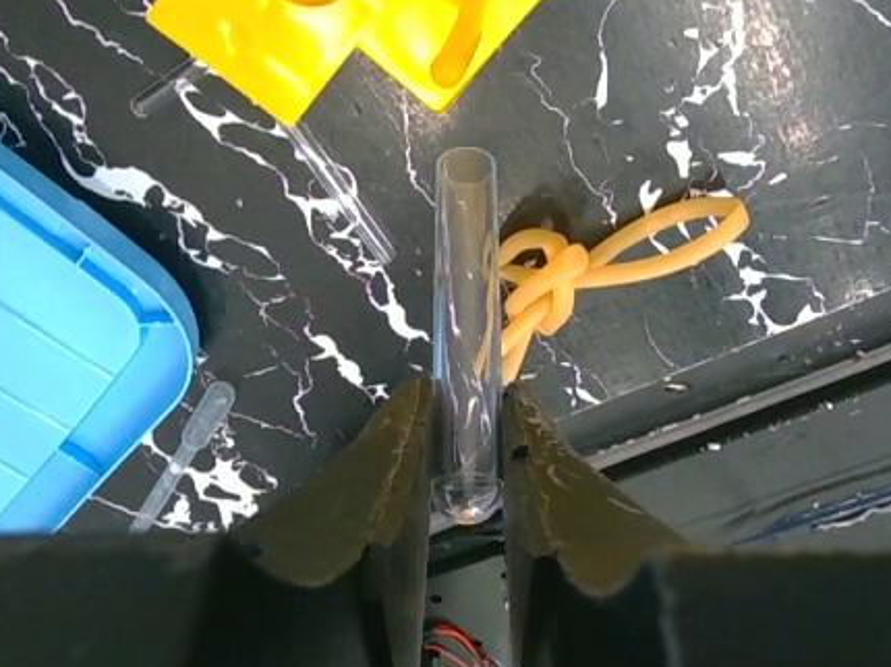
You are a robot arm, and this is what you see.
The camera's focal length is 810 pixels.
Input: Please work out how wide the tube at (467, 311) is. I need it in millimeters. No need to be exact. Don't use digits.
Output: twelve millimetres
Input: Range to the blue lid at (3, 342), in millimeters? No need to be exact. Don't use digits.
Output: three hundred twenty-six millimetres
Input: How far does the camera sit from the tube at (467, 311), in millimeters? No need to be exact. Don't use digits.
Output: one hundred forty-six millimetres
